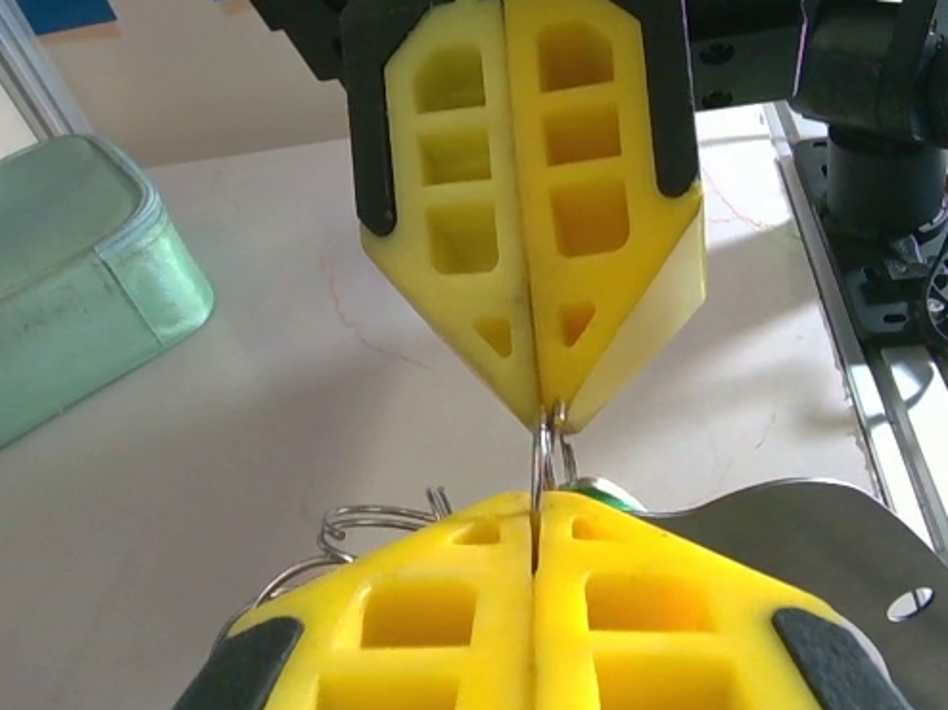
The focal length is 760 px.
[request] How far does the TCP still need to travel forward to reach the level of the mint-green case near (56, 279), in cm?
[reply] Roughly 31.9 centimetres ahead of the tips.
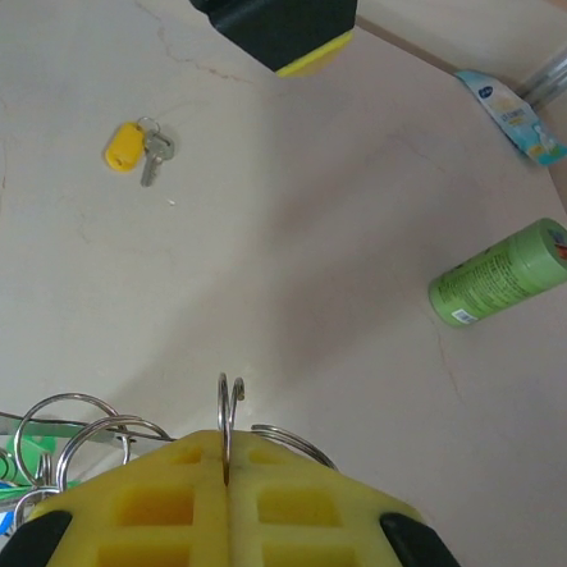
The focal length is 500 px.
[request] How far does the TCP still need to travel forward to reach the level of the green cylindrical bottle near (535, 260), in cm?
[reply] Roughly 26.1 centimetres ahead of the tips.
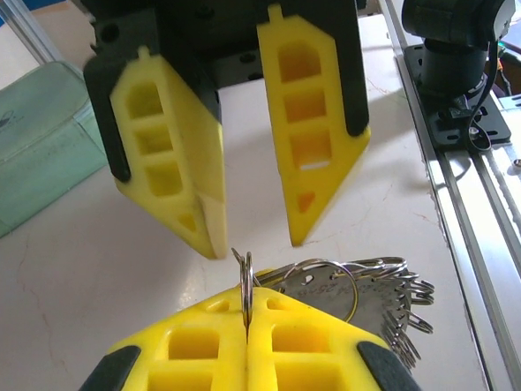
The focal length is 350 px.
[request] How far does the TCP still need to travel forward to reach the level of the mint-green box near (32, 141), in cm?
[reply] Roughly 34.6 centimetres ahead of the tips.
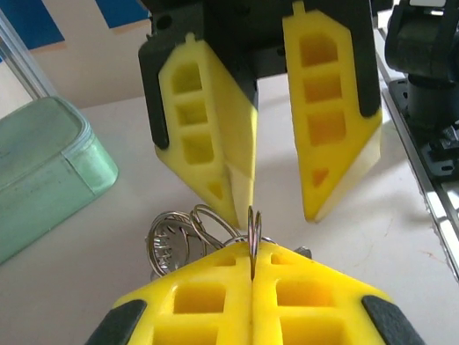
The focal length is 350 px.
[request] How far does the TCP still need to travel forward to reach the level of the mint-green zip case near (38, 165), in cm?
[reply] Roughly 29.8 centimetres ahead of the tips.
